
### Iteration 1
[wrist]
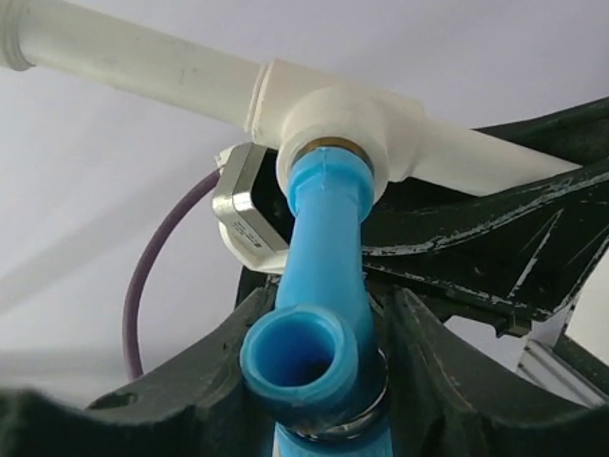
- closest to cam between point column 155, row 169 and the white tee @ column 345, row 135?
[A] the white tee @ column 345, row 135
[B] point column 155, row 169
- A
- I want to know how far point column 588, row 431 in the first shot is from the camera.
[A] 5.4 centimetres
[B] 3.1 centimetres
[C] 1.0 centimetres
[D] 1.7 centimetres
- B

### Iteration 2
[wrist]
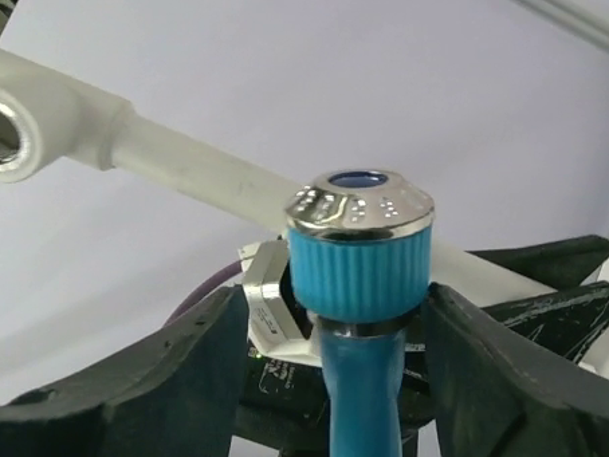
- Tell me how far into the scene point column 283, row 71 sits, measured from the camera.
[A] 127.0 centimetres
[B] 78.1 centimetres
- B
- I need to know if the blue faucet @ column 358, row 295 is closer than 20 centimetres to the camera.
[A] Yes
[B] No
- A
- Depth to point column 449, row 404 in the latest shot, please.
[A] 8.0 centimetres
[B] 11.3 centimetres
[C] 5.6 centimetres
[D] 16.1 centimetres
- B
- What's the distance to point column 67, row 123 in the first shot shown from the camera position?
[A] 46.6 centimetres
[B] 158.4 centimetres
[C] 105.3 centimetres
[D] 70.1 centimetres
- D
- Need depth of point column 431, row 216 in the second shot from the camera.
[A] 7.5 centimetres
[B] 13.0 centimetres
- B
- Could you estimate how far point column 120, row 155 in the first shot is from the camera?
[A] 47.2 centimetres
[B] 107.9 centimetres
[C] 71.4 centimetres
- C
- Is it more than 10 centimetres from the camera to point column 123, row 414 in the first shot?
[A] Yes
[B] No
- B
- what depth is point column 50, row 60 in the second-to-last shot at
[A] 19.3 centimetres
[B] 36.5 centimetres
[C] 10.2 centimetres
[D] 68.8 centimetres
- A
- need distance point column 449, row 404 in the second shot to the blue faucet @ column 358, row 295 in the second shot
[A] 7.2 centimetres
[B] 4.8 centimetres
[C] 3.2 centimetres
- C
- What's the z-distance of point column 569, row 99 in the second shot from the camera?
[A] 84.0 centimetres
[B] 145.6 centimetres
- A
